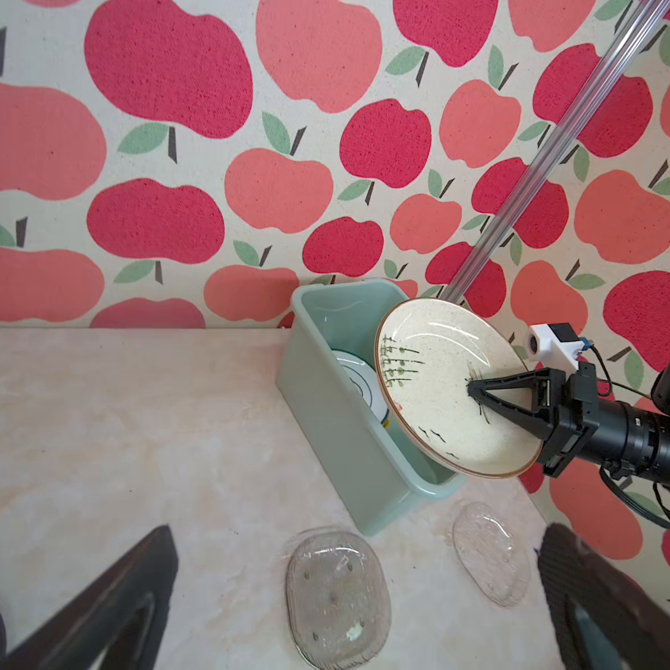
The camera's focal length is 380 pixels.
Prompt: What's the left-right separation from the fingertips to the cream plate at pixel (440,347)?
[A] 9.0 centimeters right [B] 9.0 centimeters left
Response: A

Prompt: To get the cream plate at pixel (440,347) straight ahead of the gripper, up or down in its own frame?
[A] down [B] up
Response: A

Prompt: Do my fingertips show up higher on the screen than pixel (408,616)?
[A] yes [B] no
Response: A

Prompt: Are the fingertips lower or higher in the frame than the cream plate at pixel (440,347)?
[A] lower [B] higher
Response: A

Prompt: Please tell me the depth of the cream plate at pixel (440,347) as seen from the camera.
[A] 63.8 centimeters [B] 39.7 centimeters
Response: B

